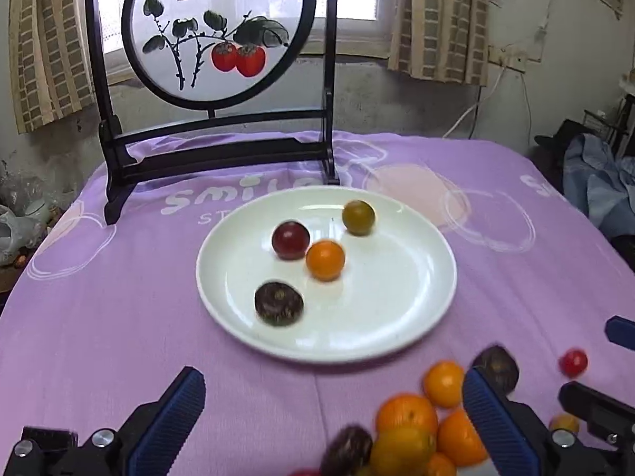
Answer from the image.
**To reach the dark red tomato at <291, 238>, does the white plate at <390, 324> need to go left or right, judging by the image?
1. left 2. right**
1

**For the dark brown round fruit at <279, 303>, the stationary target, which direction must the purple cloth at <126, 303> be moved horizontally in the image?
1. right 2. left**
1

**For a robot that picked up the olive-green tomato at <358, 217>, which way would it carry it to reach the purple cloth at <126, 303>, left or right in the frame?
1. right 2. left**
2

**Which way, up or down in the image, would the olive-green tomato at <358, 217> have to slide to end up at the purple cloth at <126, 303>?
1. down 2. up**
1

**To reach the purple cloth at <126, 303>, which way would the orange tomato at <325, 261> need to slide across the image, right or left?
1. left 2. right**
1

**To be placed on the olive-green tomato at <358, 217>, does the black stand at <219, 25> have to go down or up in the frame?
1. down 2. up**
1

